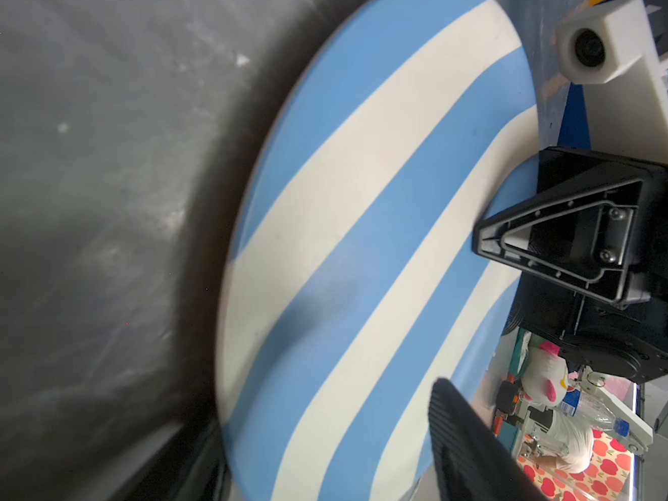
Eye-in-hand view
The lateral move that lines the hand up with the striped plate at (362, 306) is 1.1 centimetres right.
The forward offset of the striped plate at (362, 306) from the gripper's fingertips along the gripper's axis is 3.1 centimetres.
